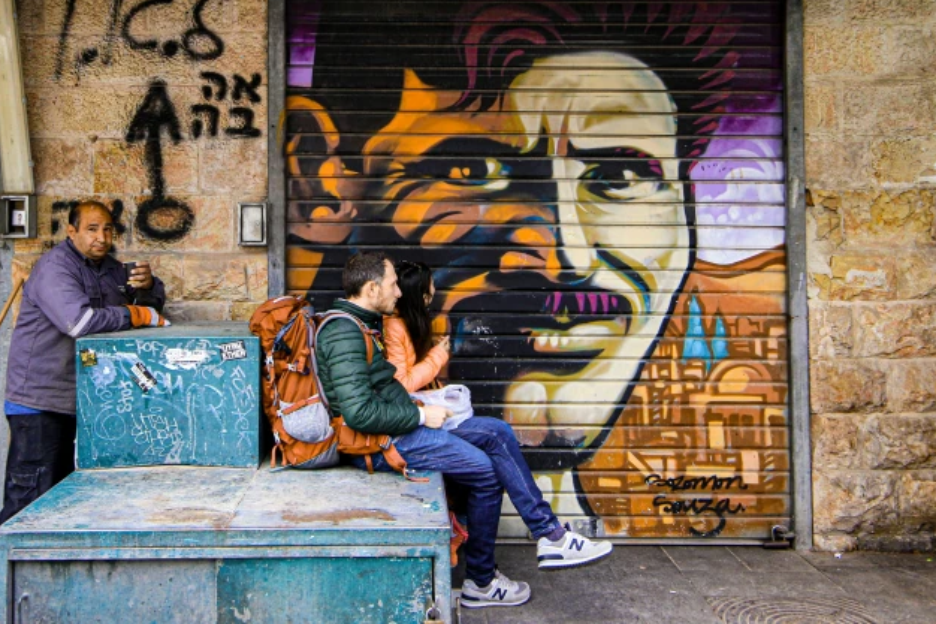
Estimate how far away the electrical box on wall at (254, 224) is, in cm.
512.9
